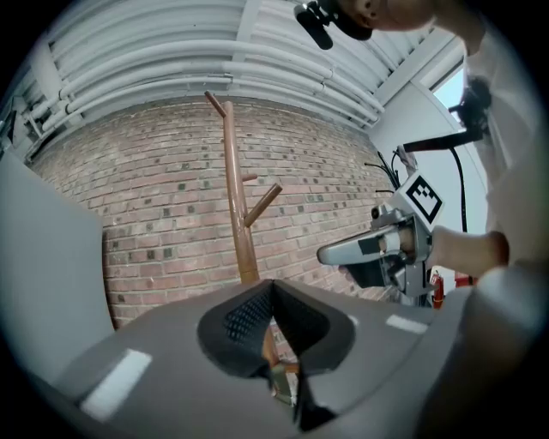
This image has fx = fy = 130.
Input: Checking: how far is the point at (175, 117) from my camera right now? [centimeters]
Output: 61 centimeters.
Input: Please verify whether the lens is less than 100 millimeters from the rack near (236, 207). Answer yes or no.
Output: No.
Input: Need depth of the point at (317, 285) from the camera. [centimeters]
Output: 59 centimeters.
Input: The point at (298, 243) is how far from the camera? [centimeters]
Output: 62 centimeters.
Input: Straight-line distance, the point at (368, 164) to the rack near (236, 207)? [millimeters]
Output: 1033 millimeters.
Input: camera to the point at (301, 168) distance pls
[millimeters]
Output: 776 millimeters.
